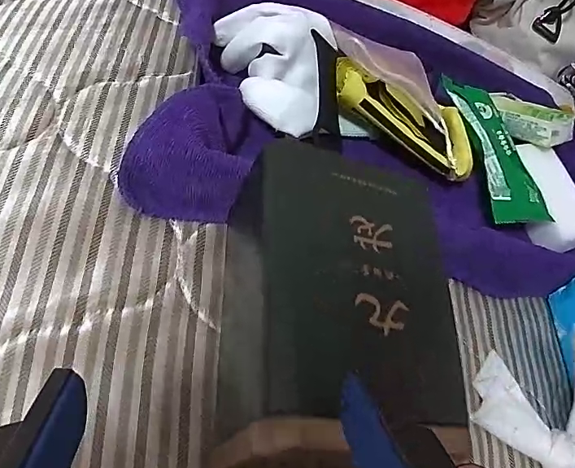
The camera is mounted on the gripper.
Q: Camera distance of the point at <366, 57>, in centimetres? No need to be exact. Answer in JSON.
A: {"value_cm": 26}
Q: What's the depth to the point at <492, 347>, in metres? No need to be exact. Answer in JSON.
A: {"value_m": 0.27}
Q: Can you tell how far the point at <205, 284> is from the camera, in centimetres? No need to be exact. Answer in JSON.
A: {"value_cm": 22}
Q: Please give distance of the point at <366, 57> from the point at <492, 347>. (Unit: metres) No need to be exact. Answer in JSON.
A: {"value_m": 0.18}
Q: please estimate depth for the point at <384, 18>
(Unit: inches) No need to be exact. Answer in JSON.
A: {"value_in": 15}
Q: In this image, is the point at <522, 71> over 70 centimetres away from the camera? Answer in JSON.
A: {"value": false}
